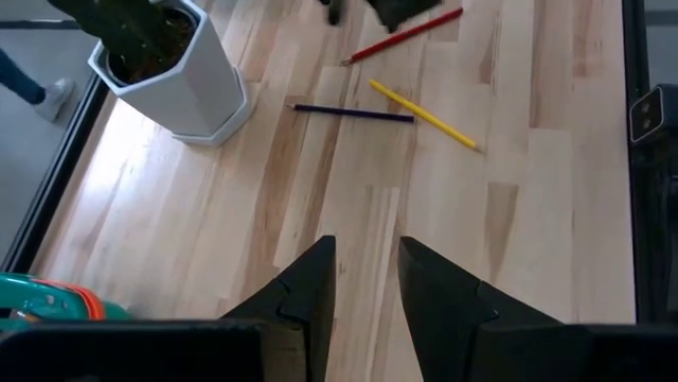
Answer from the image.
Q1. What's the approach-axis offset to the dark pencil at (302,107) from the fingertips? Answer in m. Leave out the unit.
A1. 0.382

Q2. Looking at the image, how far left or right of the fingertips is the dark pencil at (302,107)? Answer in m.
A2. left 0.064

Q3. Which way is the yellow stick at (389,93) from the fingertips, left or right, and how far? Answer in m.
A3. right 0.050

Q4. Distance from the end of the fingers to the thin red pencil at (358,57), please. Answer in m. Leave out the unit.
A4. 0.419

Q5. For this image, determine the depth of the yellow stick at (389,93). Answer in m. Leave out the unit.
A5. 0.441

Q6. Need the vertical delta between the gripper's pointing axis and the dark pencil at (302,107) in gripper coordinates. Answer in m.
A6. up 0.006

